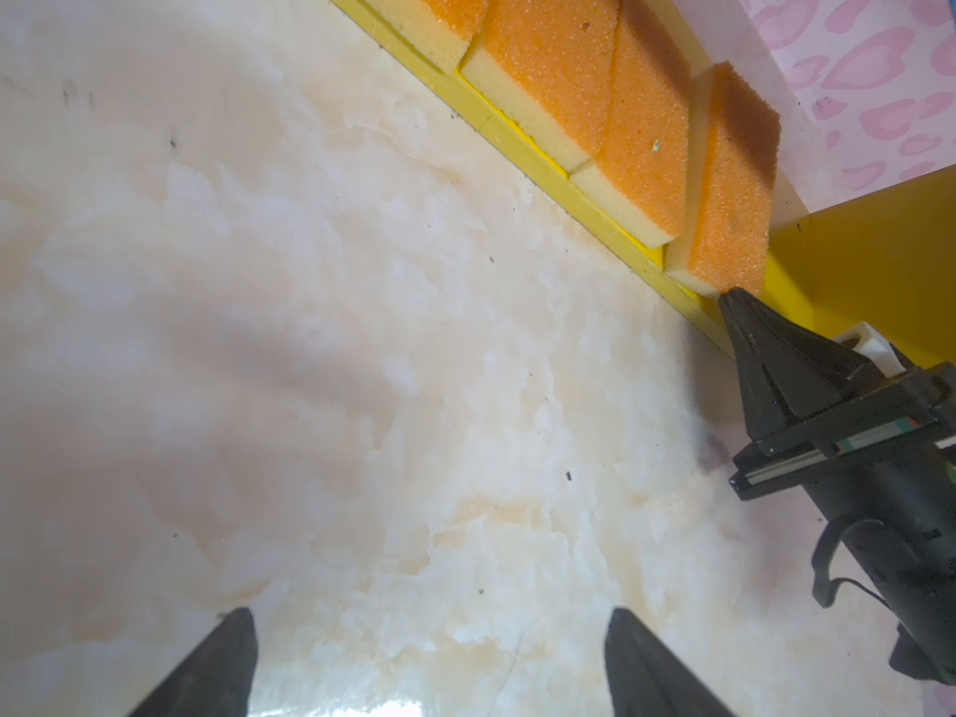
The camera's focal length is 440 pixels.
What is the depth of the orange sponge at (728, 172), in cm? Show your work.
True size: about 12.9 cm
Edges: (710, 296), (743, 81)
Apparent size = sqrt((743 - 710)^2 + (296 - 81)^2) = 218 px
Depth = focal length * true size / apparent size = 440 * 12.9 / 218 = 26.0 cm
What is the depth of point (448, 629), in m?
0.162
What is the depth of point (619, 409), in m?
0.237
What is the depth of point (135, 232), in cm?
12.0
